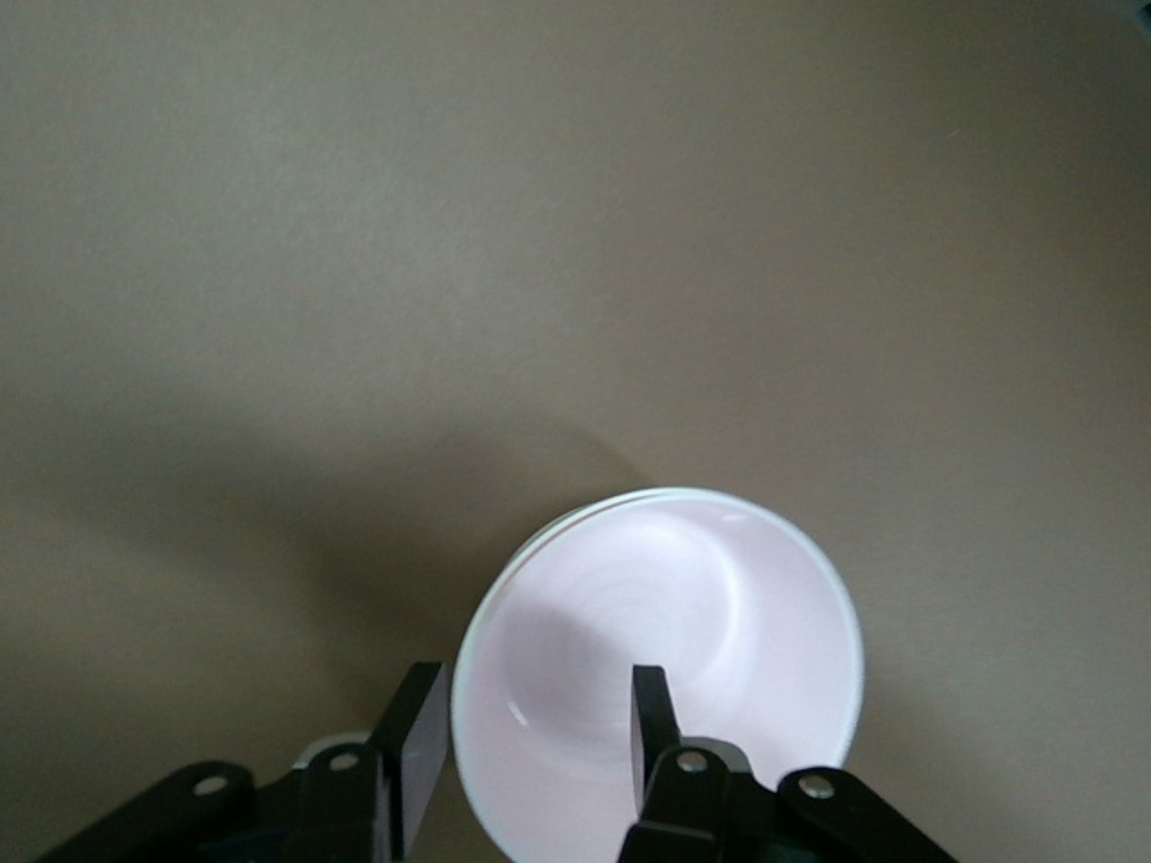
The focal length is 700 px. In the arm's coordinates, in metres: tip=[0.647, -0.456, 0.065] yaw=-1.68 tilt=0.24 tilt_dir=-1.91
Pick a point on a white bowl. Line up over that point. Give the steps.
White bowl: pixel (693, 583)
Spot straight below the gripper: (505, 611)
Gap right in the image ≈ 0.064 m
Gap up in the image ≈ 0.002 m
Image right, in the arm's axes = (cos(yaw), sin(yaw)) = (cos(-1.68), sin(-1.68)) = (-0.109, -0.994)
Image up, in the arm's axes = (-sin(yaw), cos(yaw)) = (0.994, -0.109)
Move = gap right × image right + gap up × image up = 0.064 × (-0.109, -0.994) + 0.002 × (0.994, -0.109) = (-0.005, -0.064) m
Target = tip + move = (0.647, -0.456) + (-0.005, -0.064) = (0.642, -0.520) m
Distance to move = √((-0.005)² + (-0.064)²) = 0.064 m
Lined up to begin with (within 0.02 m)? 0.064 ≥ 0.02, so no
